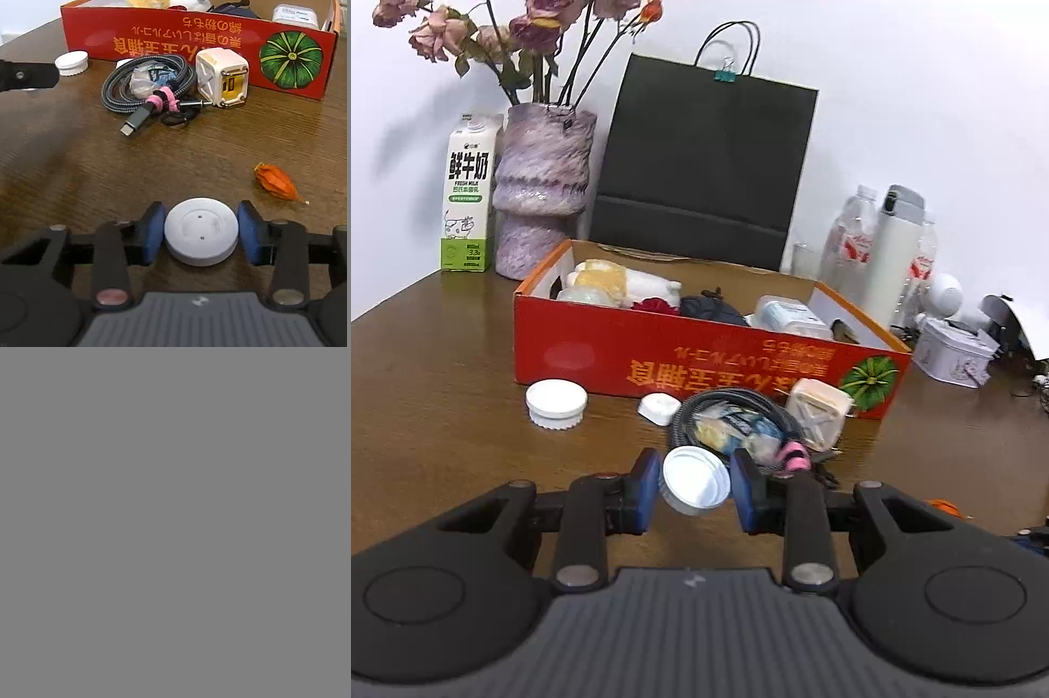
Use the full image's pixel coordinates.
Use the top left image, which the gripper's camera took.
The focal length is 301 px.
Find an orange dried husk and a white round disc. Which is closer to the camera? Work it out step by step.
Orange dried husk: at (274, 182), depth ≈ 17.6 cm
White round disc: at (201, 231), depth ≈ 13.5 cm
Compare the depths: 13.5 < 17.6
Closer to the camera: white round disc
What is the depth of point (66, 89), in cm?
29.5
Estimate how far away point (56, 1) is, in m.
0.822
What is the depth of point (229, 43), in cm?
27.0
